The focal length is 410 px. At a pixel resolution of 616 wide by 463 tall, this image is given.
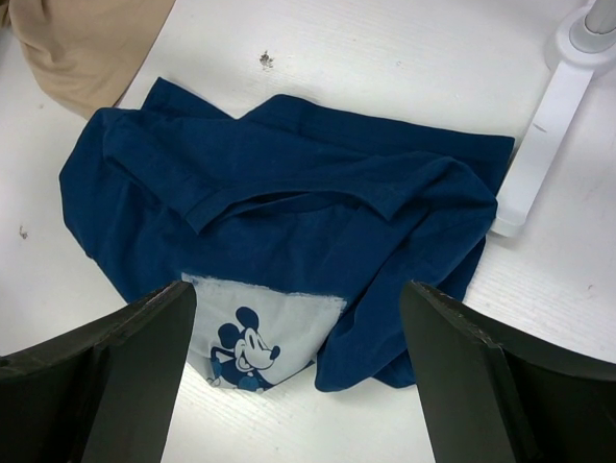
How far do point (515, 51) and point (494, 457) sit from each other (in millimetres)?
410

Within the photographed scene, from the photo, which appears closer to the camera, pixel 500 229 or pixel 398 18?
pixel 500 229

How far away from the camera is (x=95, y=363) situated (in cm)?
7.9

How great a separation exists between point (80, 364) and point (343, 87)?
0.40 m

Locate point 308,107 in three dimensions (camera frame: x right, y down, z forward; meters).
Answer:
(0.000, -0.125, 0.417)

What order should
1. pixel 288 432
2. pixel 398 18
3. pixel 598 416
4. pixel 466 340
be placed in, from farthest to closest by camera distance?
pixel 398 18 > pixel 288 432 > pixel 466 340 > pixel 598 416

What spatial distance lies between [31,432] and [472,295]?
366 millimetres

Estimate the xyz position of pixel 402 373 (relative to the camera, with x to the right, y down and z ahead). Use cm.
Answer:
(8.2, 12.3, 35.7)

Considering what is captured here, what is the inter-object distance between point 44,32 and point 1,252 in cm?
27.9

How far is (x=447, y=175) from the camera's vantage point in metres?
0.35

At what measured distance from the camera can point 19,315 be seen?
0.47 m

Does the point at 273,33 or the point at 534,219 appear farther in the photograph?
the point at 273,33

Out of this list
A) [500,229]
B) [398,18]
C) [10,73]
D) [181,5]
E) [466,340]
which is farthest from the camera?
[10,73]

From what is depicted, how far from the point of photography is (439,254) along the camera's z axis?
344mm

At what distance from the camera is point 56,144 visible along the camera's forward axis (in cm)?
49.3

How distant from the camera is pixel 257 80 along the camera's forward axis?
44.5 centimetres

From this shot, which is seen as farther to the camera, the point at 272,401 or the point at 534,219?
the point at 272,401

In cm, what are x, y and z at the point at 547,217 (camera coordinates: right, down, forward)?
(21.2, -1.2, 36.7)

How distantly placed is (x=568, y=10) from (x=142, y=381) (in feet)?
1.54

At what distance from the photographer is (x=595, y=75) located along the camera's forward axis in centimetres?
36.5

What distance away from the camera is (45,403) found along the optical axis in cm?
6.3

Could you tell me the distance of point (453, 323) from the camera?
10.0cm

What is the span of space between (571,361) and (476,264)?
0.31 metres
